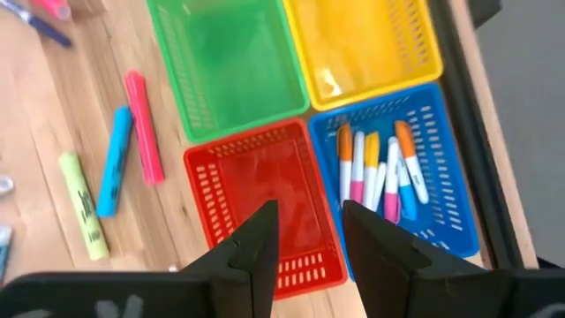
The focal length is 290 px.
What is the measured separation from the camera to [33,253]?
1.083 ft

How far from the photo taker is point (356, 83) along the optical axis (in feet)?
0.968

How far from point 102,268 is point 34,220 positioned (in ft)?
0.319

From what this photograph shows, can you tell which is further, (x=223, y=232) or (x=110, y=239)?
(x=110, y=239)

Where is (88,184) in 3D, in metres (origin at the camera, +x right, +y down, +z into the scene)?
(-0.220, 0.027, 0.322)

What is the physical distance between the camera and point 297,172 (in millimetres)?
305

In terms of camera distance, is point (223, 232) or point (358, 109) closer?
point (358, 109)

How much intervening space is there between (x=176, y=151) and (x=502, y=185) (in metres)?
0.337

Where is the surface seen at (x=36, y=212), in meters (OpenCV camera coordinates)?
(-0.285, 0.060, 0.328)

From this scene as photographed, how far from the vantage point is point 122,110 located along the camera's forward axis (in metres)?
0.300

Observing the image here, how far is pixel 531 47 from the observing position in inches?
42.08

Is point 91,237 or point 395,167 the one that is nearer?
point 395,167

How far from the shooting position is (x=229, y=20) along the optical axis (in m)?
0.302

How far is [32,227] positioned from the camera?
1.079ft

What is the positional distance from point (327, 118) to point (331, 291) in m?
0.189

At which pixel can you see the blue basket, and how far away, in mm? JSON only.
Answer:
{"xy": [441, 172], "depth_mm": 262}

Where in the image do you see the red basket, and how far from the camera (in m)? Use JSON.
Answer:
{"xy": [256, 181], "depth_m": 0.310}

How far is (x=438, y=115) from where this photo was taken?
24.6cm

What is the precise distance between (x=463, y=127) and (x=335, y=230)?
164mm
